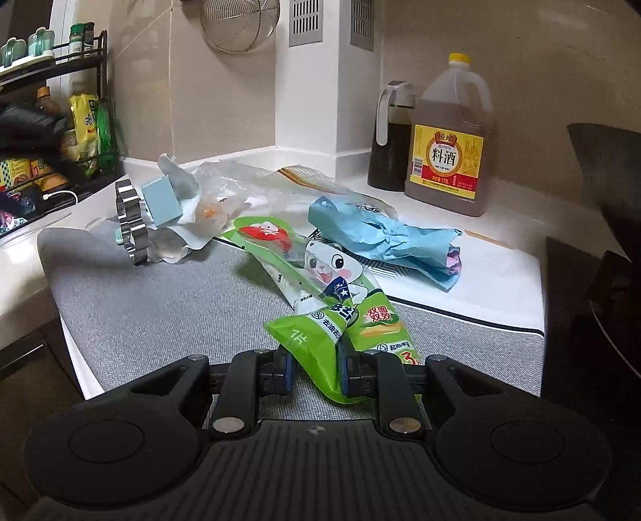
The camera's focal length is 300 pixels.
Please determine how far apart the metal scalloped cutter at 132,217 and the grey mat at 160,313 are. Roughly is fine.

10 cm

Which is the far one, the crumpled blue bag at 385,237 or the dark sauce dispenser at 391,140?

the dark sauce dispenser

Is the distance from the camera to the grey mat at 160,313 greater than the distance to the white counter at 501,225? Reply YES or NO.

NO

